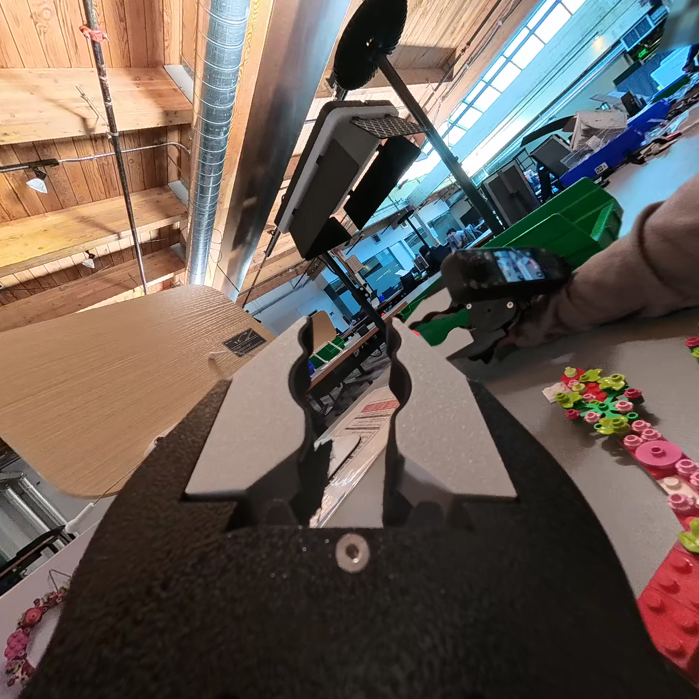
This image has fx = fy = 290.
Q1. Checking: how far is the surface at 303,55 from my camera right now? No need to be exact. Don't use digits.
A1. Two hundred centimetres

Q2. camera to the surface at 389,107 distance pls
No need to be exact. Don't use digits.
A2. Fifty-four centimetres

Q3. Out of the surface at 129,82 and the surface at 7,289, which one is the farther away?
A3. The surface at 7,289

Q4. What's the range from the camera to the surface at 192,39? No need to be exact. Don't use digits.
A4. Two hundred twenty-eight centimetres

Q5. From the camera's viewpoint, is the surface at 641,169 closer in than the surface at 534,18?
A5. Yep

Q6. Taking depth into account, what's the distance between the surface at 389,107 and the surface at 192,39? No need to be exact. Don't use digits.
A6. Two hundred ninety-three centimetres

